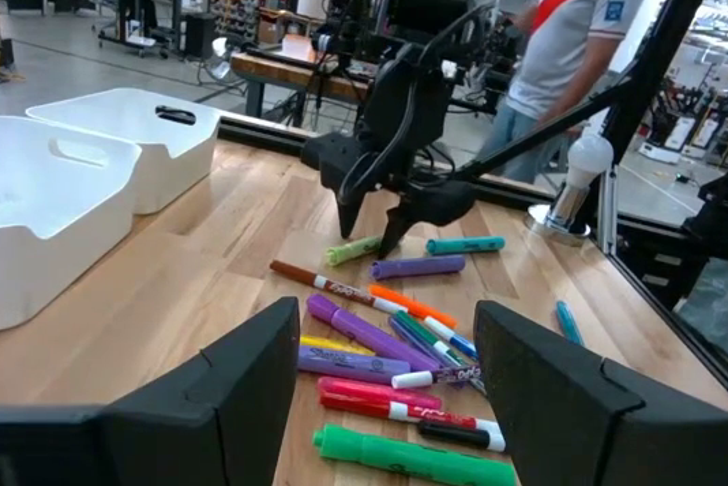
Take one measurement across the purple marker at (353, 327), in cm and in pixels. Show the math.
Real span ≈ 11.5 cm
Opposite edges: (307, 301), (429, 370)
Apparent span = √((429 - 307)² + (370 - 301)²) = 140 px
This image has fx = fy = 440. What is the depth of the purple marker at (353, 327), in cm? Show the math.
Depth = focal length · real span / apparent span = 440 · 11.5 / 140 = 36.1 cm
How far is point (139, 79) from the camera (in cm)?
408.1
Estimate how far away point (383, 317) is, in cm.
39.8
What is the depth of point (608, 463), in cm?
6.1
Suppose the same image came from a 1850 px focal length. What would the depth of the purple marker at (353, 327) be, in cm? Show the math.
Depth = focal length · real span / apparent span = 1850 · 11.5 / 140 = 152.0 cm
